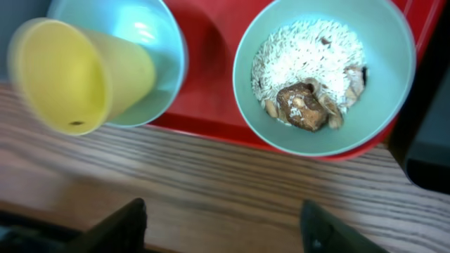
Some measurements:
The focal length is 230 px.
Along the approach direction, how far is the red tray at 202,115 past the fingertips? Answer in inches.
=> roughly 5.8 in
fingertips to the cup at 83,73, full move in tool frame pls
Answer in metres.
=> 0.107 m left, 0.036 m up, 0.100 m forward
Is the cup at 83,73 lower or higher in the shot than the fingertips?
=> higher
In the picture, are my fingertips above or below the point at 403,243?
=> above
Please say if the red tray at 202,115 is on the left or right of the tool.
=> left
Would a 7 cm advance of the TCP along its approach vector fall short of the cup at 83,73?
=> yes
